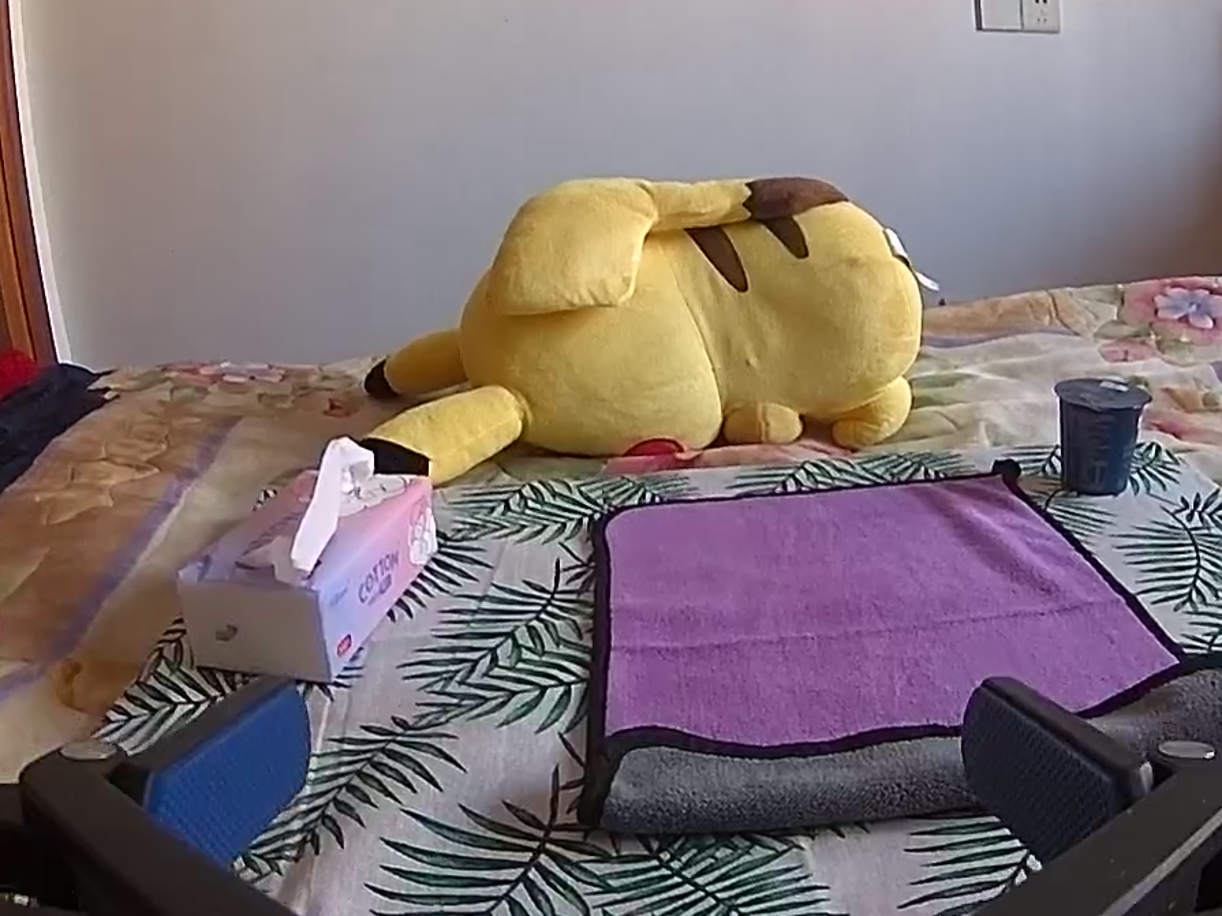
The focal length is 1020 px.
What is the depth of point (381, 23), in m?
1.591
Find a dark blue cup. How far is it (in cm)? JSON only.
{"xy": [1098, 436], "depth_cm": 60.4}
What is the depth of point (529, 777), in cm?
38.9
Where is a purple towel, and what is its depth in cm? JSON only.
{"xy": [839, 599], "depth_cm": 50.8}
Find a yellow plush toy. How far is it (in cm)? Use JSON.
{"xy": [688, 326], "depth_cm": 77.3}
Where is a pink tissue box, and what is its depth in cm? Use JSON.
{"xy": [311, 586], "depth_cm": 44.6}
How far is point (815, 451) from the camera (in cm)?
79.2
